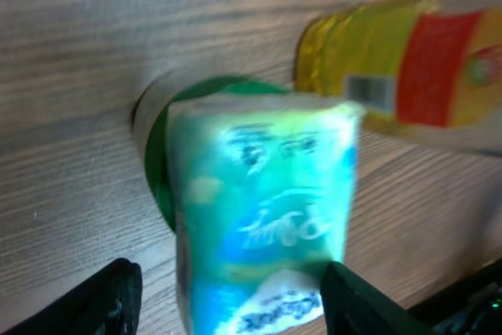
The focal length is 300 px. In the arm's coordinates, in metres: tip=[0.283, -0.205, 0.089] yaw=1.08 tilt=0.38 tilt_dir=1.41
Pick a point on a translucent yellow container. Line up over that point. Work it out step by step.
Translucent yellow container: pixel (419, 59)
Where the gripper would land: (224, 275)
Error right in the picture ≈ 0.086 m
Error up in the picture ≈ 0.065 m
Picture right, in the arm's axes = (cos(yaw), sin(yaw)) = (cos(1.08), sin(1.08)) = (0.471, 0.882)
Picture up, in the arm's axes = (-sin(yaw), cos(yaw)) = (-0.882, 0.471)
Move = error right × picture right + error up × picture up = 0.086 × (0.471, 0.882) + 0.065 × (-0.882, 0.471) = (-0.017, 0.106) m
Goal = tip + move = (0.283, -0.205) + (-0.017, 0.106) = (0.266, -0.099) m
Distance to move = √((-0.017)² + 0.106²) = 0.107 m
Lined up before the move (within 0.02 m)? 0.107 ≥ 0.02, so no
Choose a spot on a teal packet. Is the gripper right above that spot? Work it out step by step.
Teal packet: pixel (262, 152)
Where the gripper would land: (224, 275)
Error right in the picture ≈ 0.006 m
Error up in the picture ≈ 0.042 m
Picture right, in the arm's axes = (cos(yaw), sin(yaw)) = (cos(1.08), sin(1.08)) = (0.471, 0.882)
Picture up, in the arm's axes = (-sin(yaw), cos(yaw)) = (-0.882, 0.471)
Move = error right × picture right + error up × picture up = 0.006 × (0.471, 0.882) + 0.042 × (-0.882, 0.471) = (-0.034, 0.025) m
Goal = tip + move = (0.283, -0.205) + (-0.034, 0.025) = (0.249, -0.180) m
Distance to move = √((-0.034)² + 0.025²) = 0.042 m
Lined up (within 0.02 m)? 0.042 ≥ 0.02, so no
